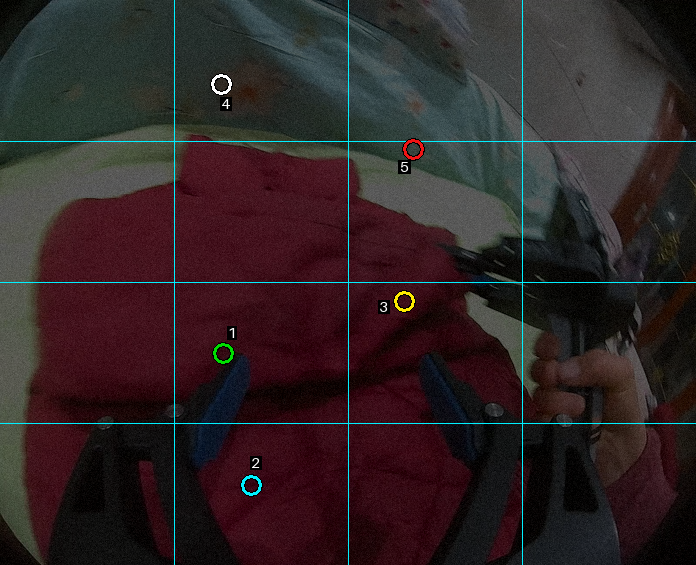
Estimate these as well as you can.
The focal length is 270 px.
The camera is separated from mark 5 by 20.1 in.
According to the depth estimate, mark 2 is 5.5 in from the camera.
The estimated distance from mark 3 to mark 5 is 18.0 in.
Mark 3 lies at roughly 7.5 in from the camera.
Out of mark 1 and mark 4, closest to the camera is mark 1.
